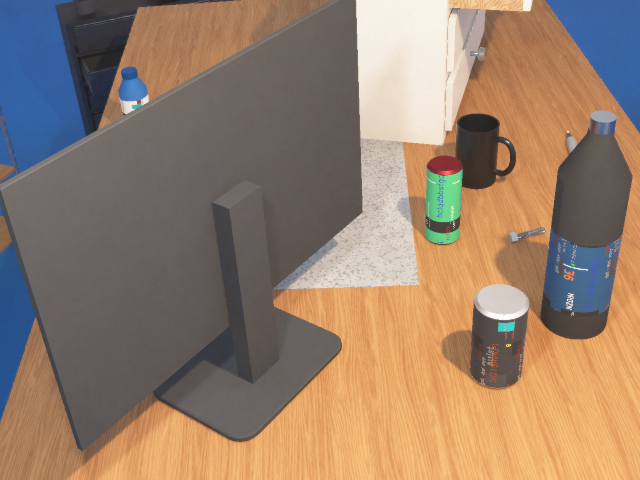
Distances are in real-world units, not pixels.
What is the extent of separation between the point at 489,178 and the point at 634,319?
0.380 meters

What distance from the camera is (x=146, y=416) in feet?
3.627

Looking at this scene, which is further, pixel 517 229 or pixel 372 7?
pixel 372 7

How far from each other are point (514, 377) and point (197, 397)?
1.312 feet

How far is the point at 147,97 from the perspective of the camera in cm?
168.1

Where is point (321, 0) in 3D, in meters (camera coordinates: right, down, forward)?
(0.004, -0.611, 2.247)

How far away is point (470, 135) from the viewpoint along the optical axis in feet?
4.706

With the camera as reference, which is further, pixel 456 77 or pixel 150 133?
pixel 456 77

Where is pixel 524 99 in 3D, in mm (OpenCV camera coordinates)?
(406, -279, 1746)

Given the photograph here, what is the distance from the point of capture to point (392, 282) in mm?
1296

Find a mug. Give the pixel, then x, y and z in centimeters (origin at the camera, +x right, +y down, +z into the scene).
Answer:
(481,150), at (26.5, -14.7, 144.6)

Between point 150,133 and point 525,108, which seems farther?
point 525,108

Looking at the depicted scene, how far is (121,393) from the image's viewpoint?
96.0 centimetres

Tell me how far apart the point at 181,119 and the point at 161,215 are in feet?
0.338

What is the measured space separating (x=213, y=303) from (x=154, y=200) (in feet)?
0.616

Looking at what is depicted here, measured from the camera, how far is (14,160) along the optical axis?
246.3 centimetres

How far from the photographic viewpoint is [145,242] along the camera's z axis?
916 millimetres

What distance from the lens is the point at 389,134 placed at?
1632 mm
